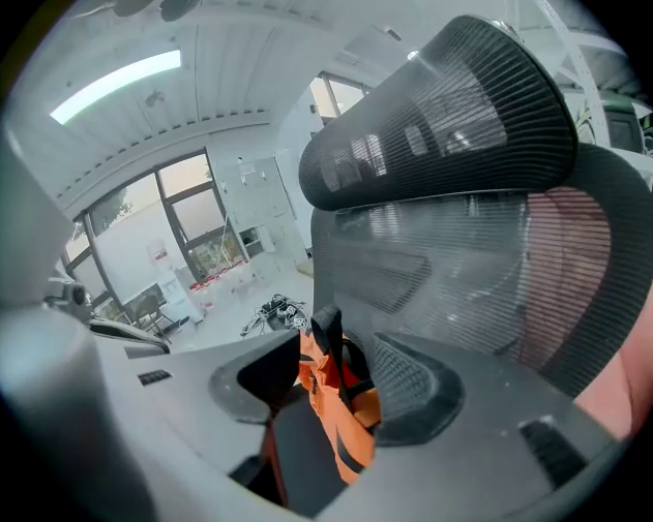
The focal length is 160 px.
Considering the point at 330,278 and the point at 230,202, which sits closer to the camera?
the point at 330,278

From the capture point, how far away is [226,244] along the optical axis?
2646 mm

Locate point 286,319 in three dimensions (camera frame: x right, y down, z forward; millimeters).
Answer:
(-376, 551, 1393)

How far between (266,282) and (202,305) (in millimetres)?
1032

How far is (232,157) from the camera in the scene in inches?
85.14

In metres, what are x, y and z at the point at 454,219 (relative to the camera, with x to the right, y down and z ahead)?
(0.139, -0.044, 0.137)

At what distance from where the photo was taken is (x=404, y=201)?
187mm

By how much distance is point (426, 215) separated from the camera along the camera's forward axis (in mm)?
169

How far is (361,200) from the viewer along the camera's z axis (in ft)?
0.75

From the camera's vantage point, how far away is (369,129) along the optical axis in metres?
0.16

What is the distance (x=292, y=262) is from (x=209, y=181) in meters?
2.11

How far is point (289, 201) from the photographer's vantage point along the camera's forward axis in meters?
2.42

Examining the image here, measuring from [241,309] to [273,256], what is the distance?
0.92m

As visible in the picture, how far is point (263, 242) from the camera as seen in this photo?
2249mm

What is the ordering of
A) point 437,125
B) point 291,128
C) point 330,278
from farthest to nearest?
1. point 291,128
2. point 330,278
3. point 437,125

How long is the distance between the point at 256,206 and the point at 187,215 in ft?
4.60

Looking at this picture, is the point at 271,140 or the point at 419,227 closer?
the point at 419,227

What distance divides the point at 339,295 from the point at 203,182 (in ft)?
10.58

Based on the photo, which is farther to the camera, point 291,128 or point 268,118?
point 291,128

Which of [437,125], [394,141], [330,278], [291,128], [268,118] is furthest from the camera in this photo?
[291,128]

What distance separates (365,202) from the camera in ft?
0.75

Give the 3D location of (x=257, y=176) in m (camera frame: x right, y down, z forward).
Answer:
(-1.032, -1.246, 2.028)

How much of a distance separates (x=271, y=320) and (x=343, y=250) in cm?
136.0
